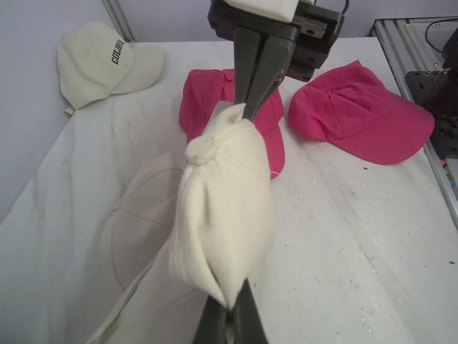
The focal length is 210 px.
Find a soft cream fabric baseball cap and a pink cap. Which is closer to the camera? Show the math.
Soft cream fabric baseball cap: pixel (102, 68), depth ≈ 49.1 cm
Pink cap: pixel (345, 111), depth ≈ 37.4 cm
Comparison: 37.4 < 49.1
Closer to the camera: pink cap
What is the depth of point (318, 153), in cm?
37.9
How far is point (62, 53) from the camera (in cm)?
46.0
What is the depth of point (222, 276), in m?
0.077
